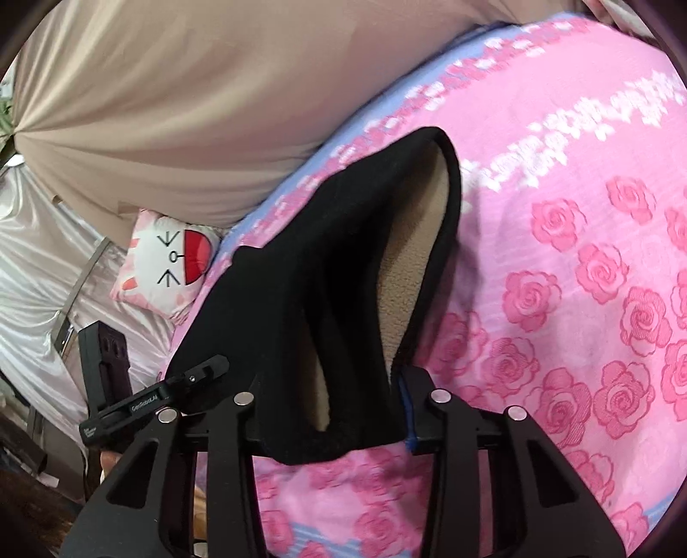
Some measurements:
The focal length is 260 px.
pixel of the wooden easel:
can't see any wooden easel
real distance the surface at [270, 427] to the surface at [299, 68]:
18.2in
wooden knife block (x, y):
not visible
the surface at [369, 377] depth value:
3.7in
